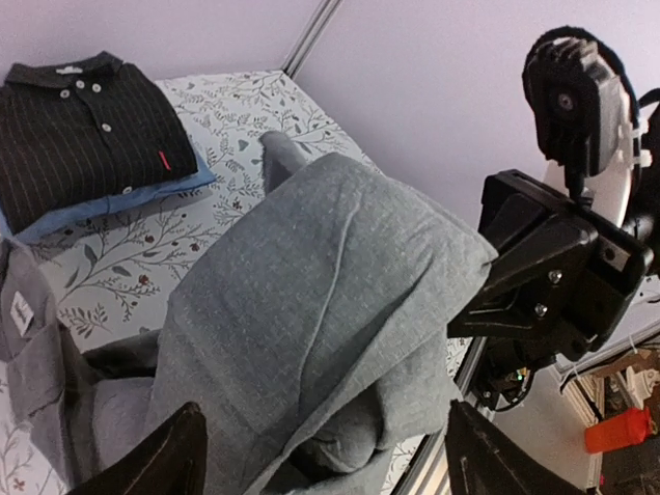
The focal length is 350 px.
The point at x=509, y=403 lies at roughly 54.2 cm from the camera.
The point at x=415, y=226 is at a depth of 12.1 cm.
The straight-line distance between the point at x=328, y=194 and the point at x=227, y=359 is 7.2 cm.
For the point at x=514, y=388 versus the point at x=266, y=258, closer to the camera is the point at x=266, y=258.
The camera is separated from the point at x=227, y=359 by 12.3 cm.
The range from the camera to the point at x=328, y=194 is 12.8 cm.
